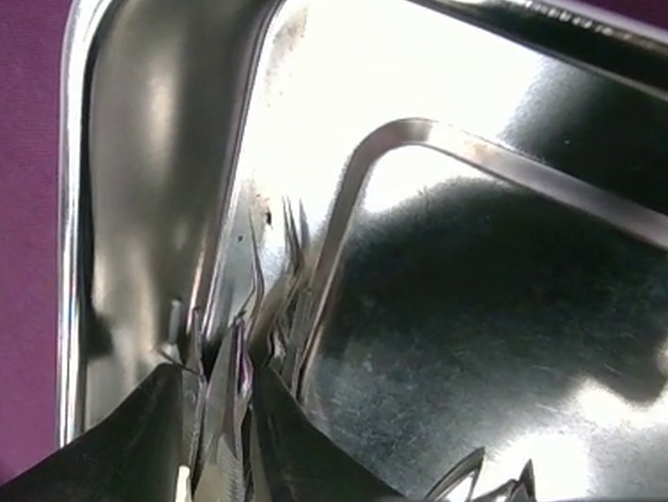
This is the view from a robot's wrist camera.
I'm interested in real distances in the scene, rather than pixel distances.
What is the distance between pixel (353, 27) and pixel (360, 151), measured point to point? 0.022 m
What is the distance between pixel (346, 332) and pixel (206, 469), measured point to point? 0.064 m
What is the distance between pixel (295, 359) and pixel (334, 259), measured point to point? 0.029 m
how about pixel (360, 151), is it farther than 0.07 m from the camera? yes
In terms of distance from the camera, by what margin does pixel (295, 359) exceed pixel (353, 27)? 0.037 m
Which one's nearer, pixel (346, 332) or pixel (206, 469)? pixel (346, 332)
